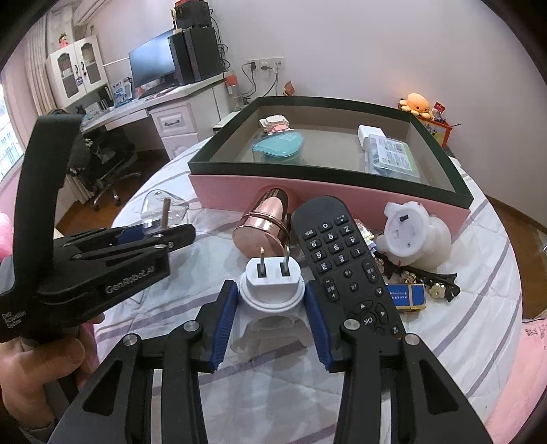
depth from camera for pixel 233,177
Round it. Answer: 0.19 m
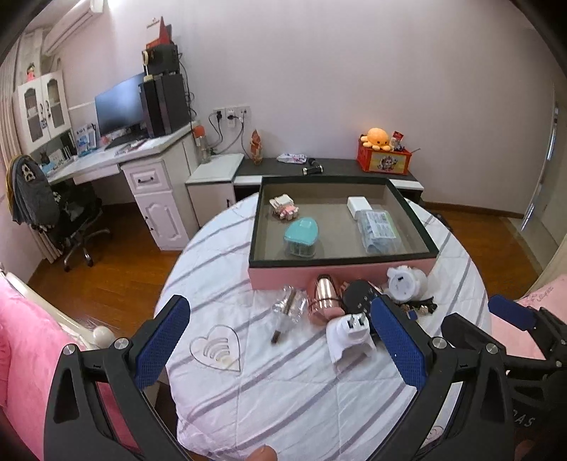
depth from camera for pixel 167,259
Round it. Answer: 1.33 m
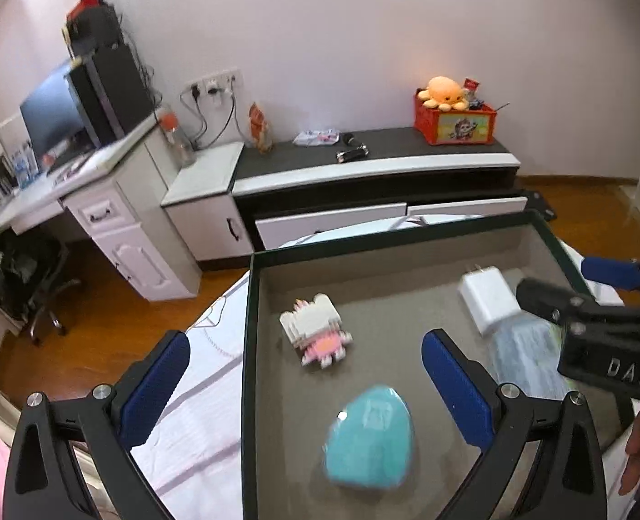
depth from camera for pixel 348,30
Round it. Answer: 0.84 m
